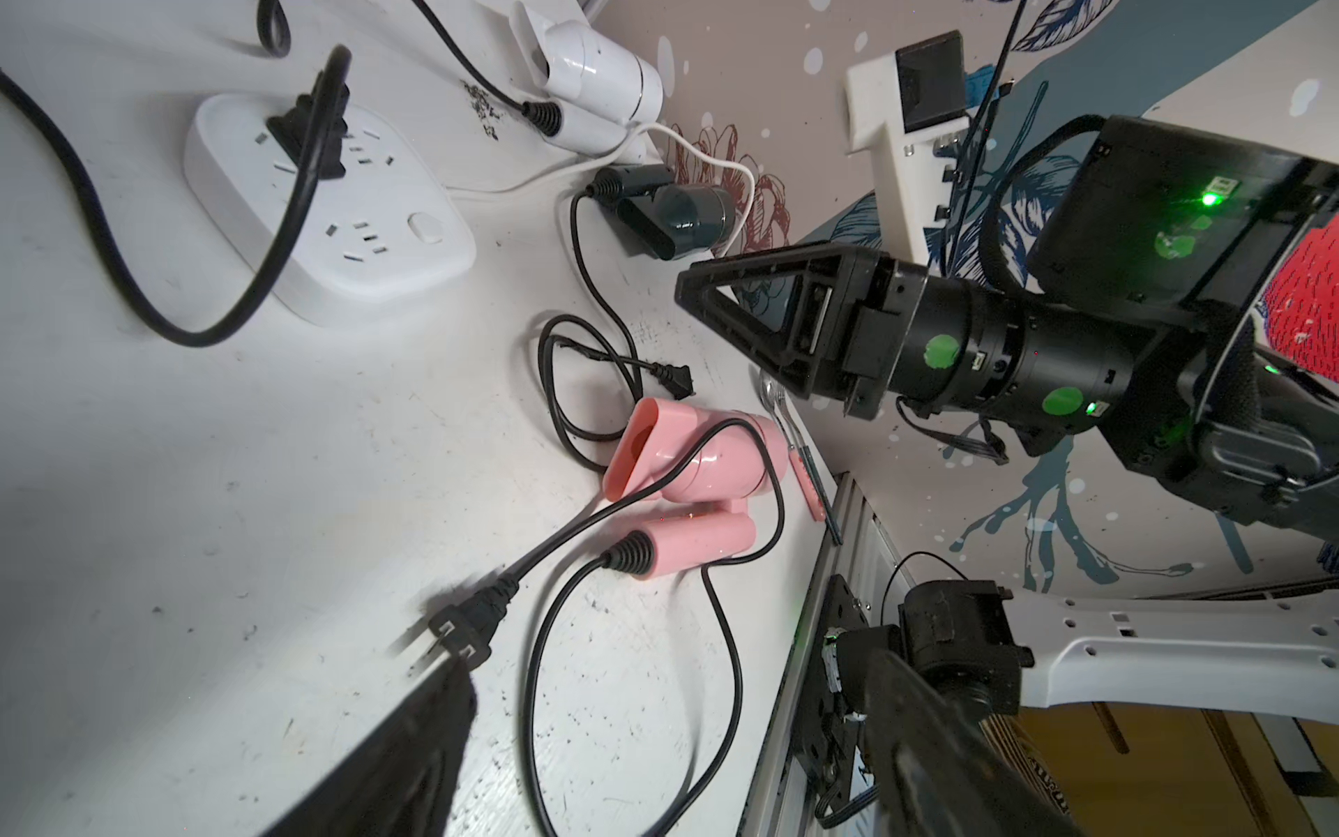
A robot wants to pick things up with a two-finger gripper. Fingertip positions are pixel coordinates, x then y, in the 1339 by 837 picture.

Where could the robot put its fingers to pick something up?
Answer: [[453, 568], [517, 629]]

